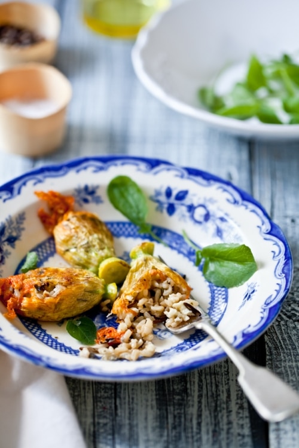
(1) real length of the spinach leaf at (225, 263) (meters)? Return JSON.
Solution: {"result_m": 0.060}
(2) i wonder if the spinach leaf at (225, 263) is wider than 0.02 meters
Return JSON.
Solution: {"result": true}
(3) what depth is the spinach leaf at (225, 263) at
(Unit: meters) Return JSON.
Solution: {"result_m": 0.727}
